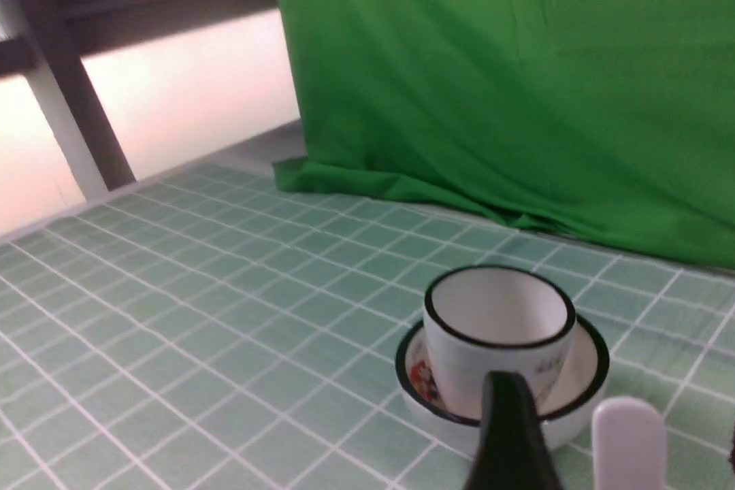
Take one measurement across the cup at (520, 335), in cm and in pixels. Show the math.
Physical size ~ 7.3 cm
Endpoints: (428, 348), (574, 328)
Size in the image = sqrt((574 - 428)**2 + (348 - 328)**2) = 147 px
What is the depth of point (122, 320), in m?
0.525
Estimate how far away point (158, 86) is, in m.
1.307
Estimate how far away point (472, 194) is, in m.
0.603
